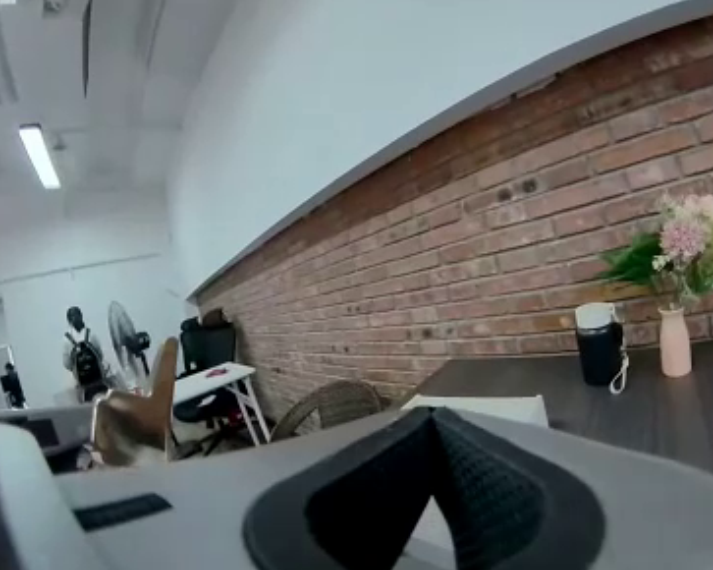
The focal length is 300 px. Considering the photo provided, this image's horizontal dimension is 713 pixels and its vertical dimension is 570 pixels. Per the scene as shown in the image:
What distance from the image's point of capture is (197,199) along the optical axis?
252.2cm

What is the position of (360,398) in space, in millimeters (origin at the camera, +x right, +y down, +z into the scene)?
(5, 460, 1191)

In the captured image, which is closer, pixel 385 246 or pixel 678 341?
pixel 678 341

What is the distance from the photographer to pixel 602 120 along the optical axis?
43.9 cm

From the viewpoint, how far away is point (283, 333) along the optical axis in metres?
1.888

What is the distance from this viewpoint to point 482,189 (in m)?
0.712

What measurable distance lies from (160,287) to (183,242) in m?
1.042

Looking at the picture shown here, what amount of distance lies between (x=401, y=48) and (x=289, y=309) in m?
1.421

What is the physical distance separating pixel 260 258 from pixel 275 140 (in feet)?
2.862

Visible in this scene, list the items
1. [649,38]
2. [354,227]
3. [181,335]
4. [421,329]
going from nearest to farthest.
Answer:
[649,38] < [421,329] < [354,227] < [181,335]

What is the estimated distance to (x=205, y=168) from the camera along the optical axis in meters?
2.214

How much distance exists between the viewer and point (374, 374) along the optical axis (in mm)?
1254

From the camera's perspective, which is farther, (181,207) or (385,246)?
(181,207)

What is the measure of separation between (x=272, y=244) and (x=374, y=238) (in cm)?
88.5

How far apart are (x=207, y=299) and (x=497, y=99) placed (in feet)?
12.053

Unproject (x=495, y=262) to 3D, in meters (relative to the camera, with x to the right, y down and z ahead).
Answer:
(0.370, -0.058, 0.727)

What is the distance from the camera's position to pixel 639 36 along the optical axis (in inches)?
11.29

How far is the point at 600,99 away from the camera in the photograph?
0.428 meters

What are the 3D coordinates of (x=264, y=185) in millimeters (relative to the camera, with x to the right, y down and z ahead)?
(-459, -470, 1411)

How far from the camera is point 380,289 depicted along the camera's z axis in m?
1.108

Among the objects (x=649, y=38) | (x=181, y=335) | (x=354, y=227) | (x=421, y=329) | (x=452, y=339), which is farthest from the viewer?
(x=181, y=335)

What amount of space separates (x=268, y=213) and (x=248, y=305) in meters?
1.099

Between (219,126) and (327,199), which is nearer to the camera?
(327,199)
